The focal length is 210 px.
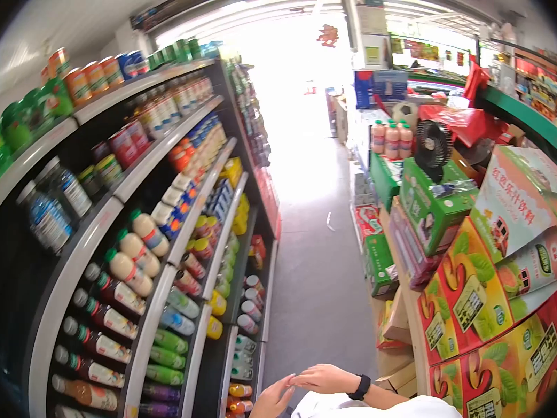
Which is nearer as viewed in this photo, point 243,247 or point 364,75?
point 364,75

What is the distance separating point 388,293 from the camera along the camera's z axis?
43.92 inches

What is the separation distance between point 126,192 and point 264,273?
1.25 meters

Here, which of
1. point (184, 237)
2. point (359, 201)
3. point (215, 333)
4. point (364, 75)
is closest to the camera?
point (184, 237)

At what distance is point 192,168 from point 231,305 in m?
0.70

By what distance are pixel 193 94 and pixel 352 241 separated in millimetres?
1607

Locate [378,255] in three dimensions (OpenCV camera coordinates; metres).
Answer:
(0.633, 0.295, 1.229)

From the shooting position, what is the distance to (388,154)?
0.93 m

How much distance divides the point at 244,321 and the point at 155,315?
2.485 feet

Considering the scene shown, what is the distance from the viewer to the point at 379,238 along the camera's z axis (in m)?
1.32

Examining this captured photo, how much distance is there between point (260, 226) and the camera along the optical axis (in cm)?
163.7

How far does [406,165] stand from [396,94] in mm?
902

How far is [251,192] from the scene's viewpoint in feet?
4.71

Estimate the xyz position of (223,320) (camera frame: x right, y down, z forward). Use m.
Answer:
(-0.275, 0.552, 0.938)

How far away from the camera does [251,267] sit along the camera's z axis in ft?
4.85

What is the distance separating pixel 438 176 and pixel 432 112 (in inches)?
22.63

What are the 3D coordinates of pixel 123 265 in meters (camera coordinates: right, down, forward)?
(-0.386, 0.140, 0.414)

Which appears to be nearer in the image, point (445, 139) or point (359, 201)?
point (445, 139)

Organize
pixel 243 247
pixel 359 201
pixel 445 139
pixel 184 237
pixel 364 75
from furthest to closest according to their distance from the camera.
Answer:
pixel 359 201 > pixel 243 247 > pixel 364 75 > pixel 184 237 > pixel 445 139

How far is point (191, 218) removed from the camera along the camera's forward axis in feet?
2.39

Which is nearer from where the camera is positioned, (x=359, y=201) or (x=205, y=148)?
(x=205, y=148)

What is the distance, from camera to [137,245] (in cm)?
48.7

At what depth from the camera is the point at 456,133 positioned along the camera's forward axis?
0.69 m
